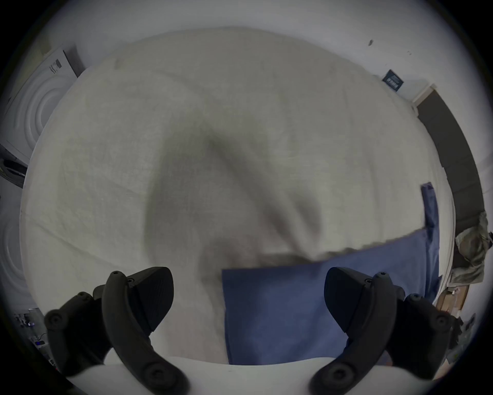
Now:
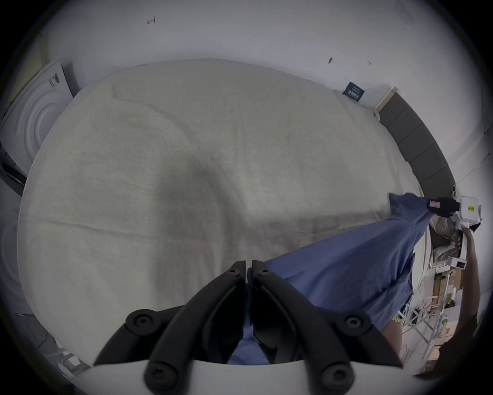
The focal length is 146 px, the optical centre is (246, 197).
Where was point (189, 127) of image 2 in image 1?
[211, 93]
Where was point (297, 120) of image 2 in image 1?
[355, 102]
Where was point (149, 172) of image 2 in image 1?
[143, 165]
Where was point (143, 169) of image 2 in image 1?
[136, 160]
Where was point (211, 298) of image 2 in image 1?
on the gripper
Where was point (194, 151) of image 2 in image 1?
[221, 129]
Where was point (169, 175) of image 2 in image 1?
[177, 171]
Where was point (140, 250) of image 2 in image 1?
hidden
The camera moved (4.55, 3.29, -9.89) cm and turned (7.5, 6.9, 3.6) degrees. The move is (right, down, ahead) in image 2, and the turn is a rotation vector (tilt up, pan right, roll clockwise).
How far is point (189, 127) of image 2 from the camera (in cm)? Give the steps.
Same point in image 1: (211, 93)
Lens distortion: too large to triangulate
Depth by eye ~ 26.3 cm
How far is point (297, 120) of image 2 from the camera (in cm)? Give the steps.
Same point in image 1: (355, 102)
Lens distortion: too large to triangulate
Depth by eye ~ 35.5 cm
